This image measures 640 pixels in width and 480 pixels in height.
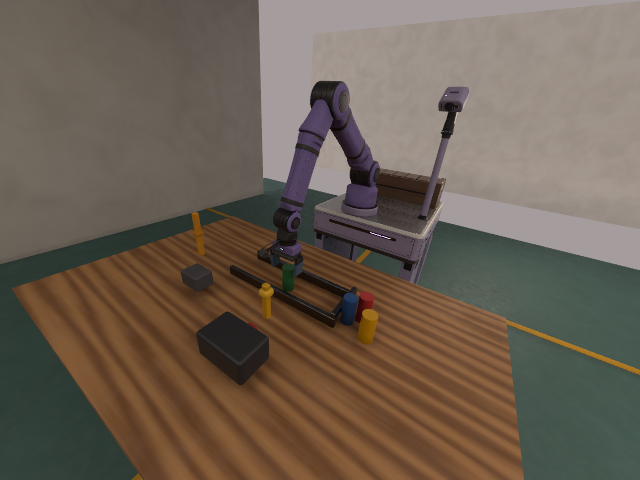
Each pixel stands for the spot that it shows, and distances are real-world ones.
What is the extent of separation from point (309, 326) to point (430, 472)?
1.443 ft

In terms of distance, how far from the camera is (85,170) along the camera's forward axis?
2.420 metres

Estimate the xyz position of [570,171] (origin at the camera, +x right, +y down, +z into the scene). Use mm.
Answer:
(4963, -1357, 4767)

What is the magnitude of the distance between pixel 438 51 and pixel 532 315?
18.767 feet

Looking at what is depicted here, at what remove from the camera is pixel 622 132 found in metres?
4.259

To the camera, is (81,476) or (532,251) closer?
(81,476)

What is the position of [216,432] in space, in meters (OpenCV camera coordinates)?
(-0.219, 0.408, 0.510)

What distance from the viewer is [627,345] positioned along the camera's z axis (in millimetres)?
1860

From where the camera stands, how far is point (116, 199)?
8.887ft

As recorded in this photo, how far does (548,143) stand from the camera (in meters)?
4.797

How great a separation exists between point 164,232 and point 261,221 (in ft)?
3.889

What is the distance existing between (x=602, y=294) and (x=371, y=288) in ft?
10.090

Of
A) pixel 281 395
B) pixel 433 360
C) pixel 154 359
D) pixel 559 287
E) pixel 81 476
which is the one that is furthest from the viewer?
pixel 559 287

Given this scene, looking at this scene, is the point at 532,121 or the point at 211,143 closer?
the point at 211,143

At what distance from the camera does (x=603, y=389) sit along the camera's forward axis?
4.952ft

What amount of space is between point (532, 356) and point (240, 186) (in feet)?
13.615

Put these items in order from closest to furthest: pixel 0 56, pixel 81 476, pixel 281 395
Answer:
pixel 281 395 → pixel 81 476 → pixel 0 56

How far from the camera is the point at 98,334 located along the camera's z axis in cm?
70.0

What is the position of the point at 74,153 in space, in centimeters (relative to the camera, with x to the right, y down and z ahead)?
(-236.5, -83.3, 231.8)

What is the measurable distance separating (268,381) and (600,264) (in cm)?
445.9

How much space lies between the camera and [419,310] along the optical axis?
90.2cm

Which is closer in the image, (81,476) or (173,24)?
(81,476)

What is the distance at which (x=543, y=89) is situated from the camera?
15.042 ft
